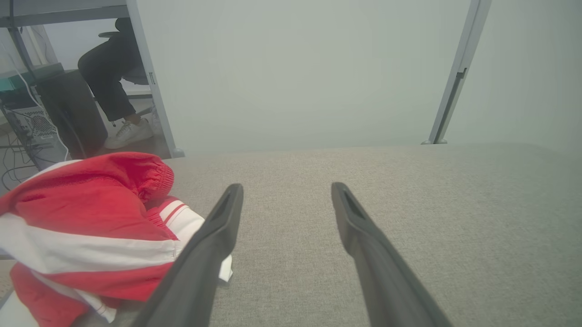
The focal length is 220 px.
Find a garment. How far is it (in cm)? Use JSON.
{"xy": [97, 230], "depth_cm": 18.2}
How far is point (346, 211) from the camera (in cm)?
8.6
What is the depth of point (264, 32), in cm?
63.7
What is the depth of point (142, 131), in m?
1.732
